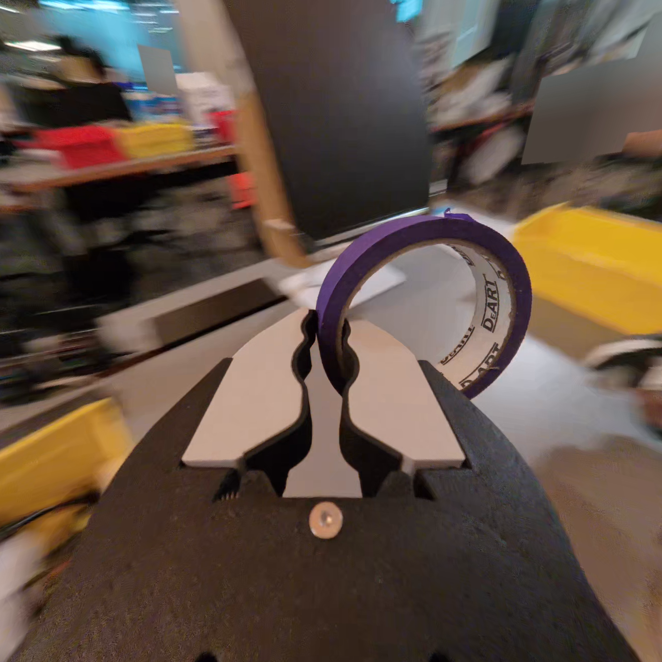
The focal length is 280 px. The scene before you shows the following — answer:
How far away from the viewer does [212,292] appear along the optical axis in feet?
1.978

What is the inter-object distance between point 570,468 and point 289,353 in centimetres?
40.4

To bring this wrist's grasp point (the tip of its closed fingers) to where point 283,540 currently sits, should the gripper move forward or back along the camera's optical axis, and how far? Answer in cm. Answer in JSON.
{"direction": "back", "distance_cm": 9.7}

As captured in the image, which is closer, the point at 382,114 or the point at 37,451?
the point at 37,451

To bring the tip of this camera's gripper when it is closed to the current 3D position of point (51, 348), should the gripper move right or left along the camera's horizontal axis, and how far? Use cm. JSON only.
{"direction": "left", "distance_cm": 41.7}

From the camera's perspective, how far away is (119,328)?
0.526 metres

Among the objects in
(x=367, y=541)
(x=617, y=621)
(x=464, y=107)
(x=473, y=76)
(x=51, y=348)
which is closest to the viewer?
(x=367, y=541)

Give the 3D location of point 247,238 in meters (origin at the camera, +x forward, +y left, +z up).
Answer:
(2.425, 0.733, 0.811)

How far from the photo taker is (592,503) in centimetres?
30.0

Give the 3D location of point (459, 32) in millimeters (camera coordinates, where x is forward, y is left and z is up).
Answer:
(4629, -2141, 4968)

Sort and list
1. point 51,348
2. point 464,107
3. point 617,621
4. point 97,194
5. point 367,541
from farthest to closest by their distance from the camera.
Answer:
1. point 464,107
2. point 97,194
3. point 51,348
4. point 617,621
5. point 367,541

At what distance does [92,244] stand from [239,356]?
7.127ft

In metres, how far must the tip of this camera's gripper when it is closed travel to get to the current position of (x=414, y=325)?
0.397

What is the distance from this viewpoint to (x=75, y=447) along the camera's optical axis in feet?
0.933

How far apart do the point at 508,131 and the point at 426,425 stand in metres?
3.664

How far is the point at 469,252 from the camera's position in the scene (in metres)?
0.126

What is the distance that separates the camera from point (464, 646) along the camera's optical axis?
0.037m

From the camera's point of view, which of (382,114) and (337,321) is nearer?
(337,321)

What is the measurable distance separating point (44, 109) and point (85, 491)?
2578 millimetres

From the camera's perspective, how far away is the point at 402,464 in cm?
6.4

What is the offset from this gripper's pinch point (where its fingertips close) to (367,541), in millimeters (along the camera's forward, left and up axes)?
(-97, -8, -45)

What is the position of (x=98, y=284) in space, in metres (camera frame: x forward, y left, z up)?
(1.797, 1.505, 0.298)

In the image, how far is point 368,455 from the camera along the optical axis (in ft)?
0.229

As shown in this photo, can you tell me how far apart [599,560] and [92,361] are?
0.675 meters

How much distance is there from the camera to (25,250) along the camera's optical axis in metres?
2.220

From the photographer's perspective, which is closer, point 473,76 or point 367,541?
point 367,541

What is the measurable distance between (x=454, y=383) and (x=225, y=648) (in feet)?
0.456
